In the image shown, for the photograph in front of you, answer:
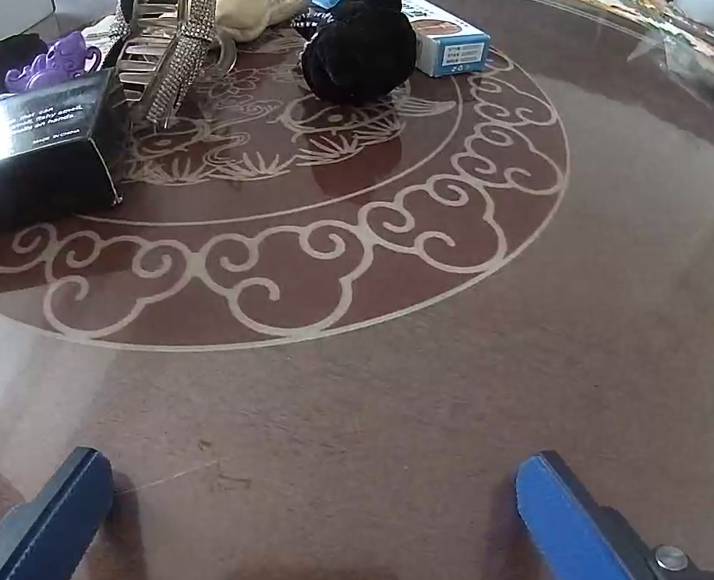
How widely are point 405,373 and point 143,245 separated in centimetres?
9.7

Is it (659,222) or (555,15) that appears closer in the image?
(659,222)

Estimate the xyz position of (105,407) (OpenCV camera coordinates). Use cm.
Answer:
(-6.9, 3.2, 11.6)

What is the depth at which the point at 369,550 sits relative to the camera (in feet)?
0.331

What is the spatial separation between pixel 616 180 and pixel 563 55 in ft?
0.488

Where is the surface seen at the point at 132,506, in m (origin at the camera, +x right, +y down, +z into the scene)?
(-0.055, 0.054, 0.101)

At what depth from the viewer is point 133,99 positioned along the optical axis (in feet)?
0.602

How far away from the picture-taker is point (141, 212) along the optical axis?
16.3cm

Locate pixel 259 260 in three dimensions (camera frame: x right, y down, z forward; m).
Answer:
(-0.031, -0.009, 0.152)

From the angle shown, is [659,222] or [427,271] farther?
[659,222]

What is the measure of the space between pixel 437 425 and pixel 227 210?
10.2 cm

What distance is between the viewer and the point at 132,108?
18.5cm

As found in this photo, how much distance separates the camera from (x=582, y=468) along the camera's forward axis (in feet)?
0.382

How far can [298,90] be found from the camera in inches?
8.71

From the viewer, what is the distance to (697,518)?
10.6 cm

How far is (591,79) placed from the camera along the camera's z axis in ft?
0.891

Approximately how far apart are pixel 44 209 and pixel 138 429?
0.098m

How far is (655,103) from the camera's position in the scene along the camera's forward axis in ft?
0.885

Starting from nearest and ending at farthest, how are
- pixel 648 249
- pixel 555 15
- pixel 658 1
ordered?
1. pixel 648 249
2. pixel 555 15
3. pixel 658 1

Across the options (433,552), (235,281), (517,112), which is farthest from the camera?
(517,112)

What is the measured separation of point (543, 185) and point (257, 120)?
0.127m

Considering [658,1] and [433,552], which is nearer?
[433,552]

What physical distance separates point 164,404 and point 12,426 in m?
0.049
